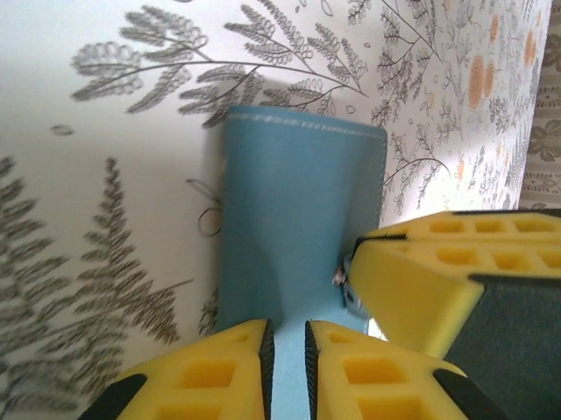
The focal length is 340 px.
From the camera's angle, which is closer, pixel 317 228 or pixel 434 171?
pixel 317 228

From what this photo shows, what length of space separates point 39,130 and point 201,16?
4.5 centimetres

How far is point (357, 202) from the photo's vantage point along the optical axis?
0.374 ft

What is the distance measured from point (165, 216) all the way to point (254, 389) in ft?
0.145

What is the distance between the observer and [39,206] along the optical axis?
2.45 inches

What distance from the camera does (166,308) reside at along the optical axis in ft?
0.283

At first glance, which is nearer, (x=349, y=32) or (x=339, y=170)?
(x=339, y=170)

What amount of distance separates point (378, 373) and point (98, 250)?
0.064 m

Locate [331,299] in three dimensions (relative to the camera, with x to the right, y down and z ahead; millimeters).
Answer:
(16, 30, 114)

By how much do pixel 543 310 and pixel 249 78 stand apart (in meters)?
0.091

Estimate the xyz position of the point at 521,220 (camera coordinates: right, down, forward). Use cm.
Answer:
(7.5, 0.3, 10.6)

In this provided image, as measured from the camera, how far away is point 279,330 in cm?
9.9

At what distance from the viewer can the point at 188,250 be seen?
89 mm

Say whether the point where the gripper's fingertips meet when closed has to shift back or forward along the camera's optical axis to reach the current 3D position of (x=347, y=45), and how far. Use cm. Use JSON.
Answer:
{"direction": "forward", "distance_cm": 3.3}

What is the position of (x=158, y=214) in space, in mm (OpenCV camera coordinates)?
(-30, 1, 81)

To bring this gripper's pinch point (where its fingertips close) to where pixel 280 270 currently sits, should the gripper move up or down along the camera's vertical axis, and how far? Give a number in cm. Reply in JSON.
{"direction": "up", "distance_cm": 1.8}

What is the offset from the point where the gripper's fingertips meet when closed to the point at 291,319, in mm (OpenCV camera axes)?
(1, -2, 8)

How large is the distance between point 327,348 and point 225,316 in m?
0.033

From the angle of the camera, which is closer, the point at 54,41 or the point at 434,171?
the point at 54,41

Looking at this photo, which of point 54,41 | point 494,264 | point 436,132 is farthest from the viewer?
point 436,132

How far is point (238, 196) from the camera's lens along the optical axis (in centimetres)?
8.5

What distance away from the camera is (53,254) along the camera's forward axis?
6.5 centimetres

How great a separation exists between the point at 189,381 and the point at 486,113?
1.076 ft

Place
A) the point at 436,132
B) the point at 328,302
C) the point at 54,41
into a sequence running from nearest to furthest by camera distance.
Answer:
the point at 54,41 → the point at 328,302 → the point at 436,132

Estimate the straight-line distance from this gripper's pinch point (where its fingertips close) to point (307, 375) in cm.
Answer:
2.4

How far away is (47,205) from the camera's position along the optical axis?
6.3cm

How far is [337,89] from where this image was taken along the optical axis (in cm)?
12.6
